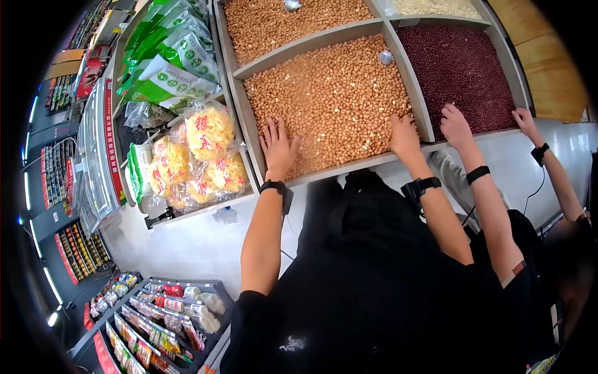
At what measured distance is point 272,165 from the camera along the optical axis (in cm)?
49.5

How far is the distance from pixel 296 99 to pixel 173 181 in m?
0.469

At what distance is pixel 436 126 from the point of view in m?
0.490

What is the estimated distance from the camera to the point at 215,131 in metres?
0.421

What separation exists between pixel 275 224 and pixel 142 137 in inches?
39.92

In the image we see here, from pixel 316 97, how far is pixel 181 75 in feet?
1.314

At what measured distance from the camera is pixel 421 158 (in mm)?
386

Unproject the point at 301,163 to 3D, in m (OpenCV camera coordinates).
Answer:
(-0.035, -0.098, 0.581)

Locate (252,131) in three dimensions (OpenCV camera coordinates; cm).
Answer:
(-18.1, -19.1, 53.4)

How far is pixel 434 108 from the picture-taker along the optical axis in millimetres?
472

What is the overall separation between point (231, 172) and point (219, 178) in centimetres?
4.8

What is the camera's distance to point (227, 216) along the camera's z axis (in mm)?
989

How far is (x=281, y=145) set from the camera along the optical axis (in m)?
0.527

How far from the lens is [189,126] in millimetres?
401

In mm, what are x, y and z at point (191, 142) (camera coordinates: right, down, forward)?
(-321, -142, 422)

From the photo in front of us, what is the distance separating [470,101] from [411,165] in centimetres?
41.8

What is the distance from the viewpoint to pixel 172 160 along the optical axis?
0.469m
